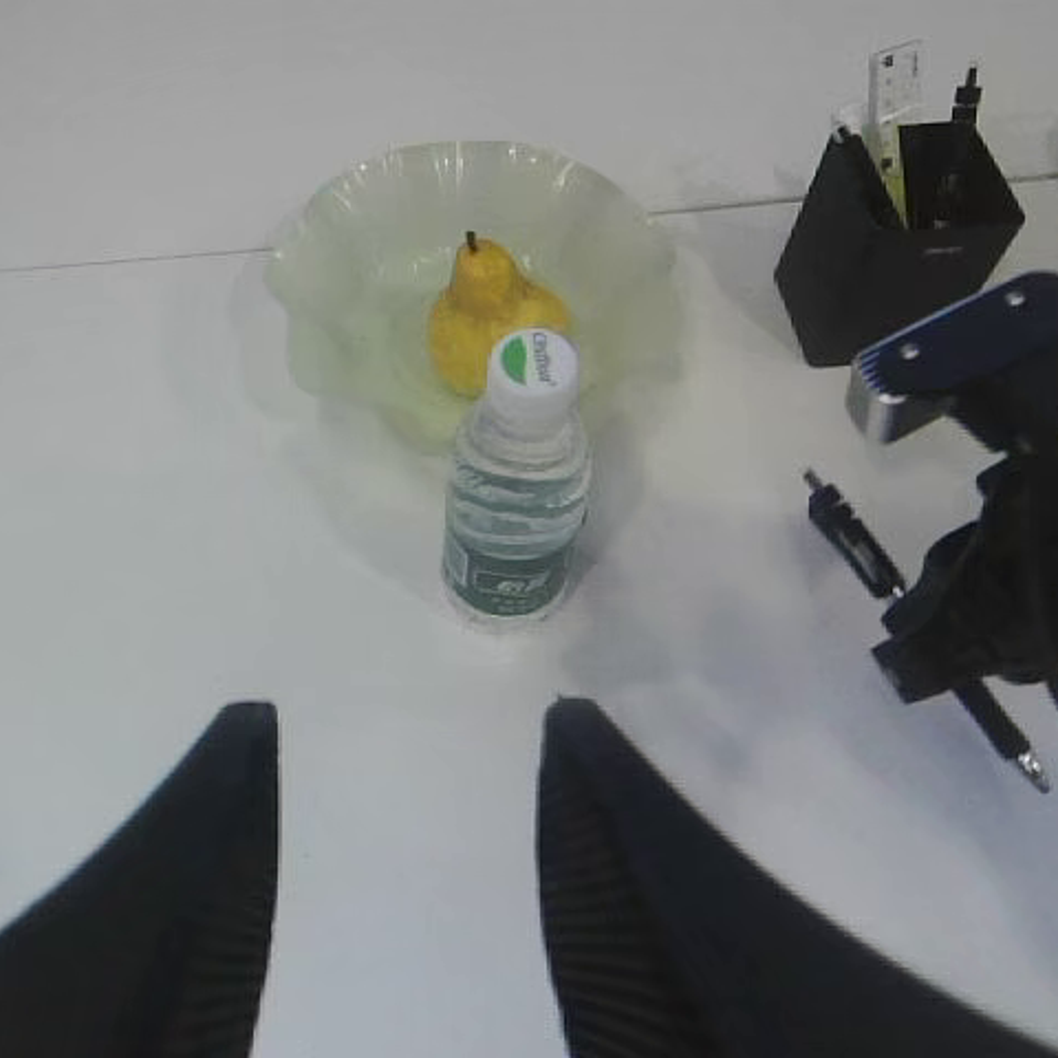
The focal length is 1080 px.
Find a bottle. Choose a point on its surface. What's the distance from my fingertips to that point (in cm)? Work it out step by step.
Where the fingertips would meet: pixel (408, 779), depth ≈ 12.0 cm
Bottle: pixel (514, 505), depth ≈ 41.9 cm
Ahead = object depth - fingertip depth = 41.9 - 12.0 = 29.9 cm
Right of the fingertips ≈ 4.7 cm
Down from the fingertips ≈ -2.7 cm
Distance = √(ahead² + right² + down²) = √(29.9² + 4.7² + (-2.7)²) = 30.4 cm
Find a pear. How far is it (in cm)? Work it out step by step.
Position in the image: (490, 298)
Edge pixels: (437, 369), (523, 274)
Apparent size = √((523 - 437)² + (369 - 274)²) = 128 px
Real size ≈ 6.6 cm
Distance = focal length × real size / apparent size = 1080 × 6.6 / 128 = 55.7 cm
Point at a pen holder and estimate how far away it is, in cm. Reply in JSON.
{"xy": [858, 274], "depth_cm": 53.9}
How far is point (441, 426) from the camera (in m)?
0.576
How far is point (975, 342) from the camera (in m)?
0.333
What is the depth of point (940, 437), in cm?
57.2
